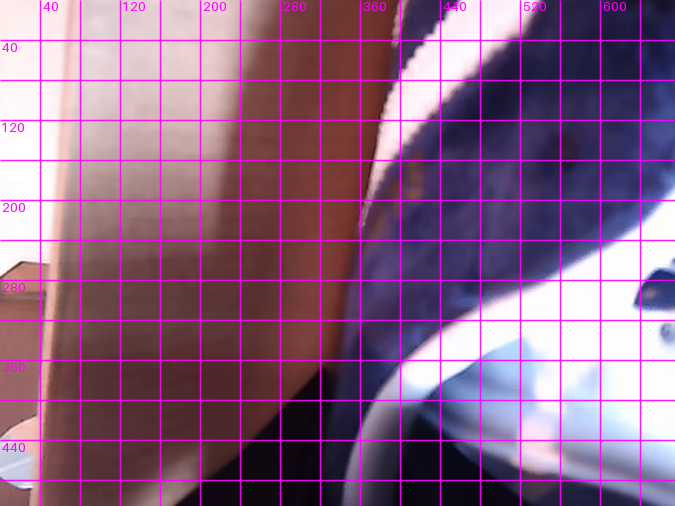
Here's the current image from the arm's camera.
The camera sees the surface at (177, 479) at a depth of 13.2 cm.
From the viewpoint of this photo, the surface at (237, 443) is 13.9 cm away.
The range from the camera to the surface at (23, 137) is 28.1 cm.
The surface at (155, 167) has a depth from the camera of 10.4 cm.
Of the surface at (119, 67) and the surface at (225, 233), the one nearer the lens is the surface at (119, 67).
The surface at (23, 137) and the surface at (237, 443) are 19.7 cm apart.
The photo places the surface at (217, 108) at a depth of 10.7 cm.
